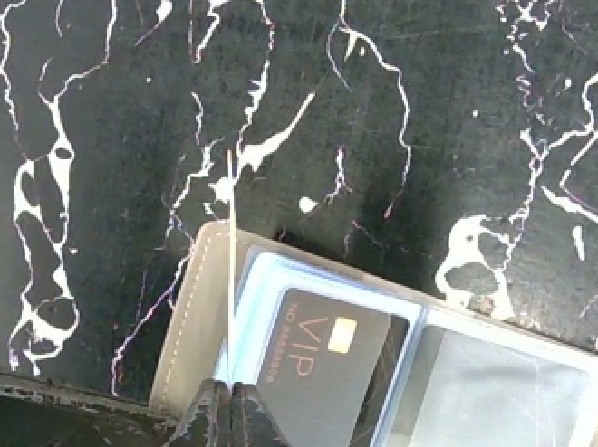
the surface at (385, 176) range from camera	252 mm
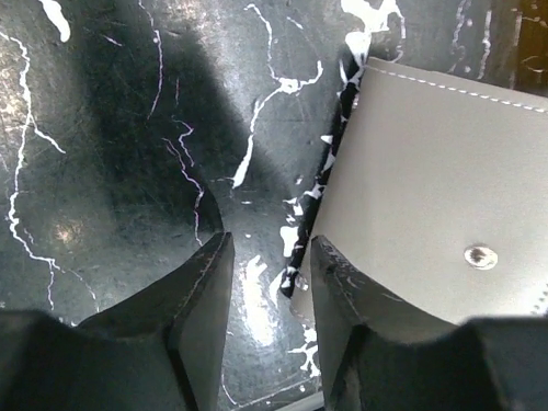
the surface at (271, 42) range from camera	129 mm
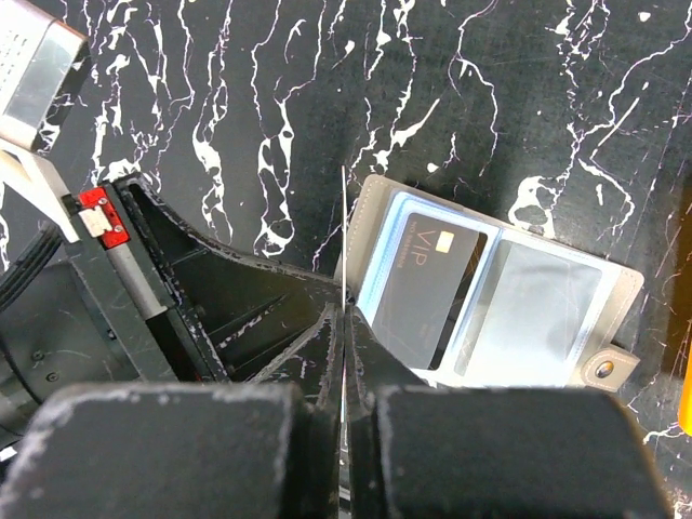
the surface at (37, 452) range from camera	32 mm
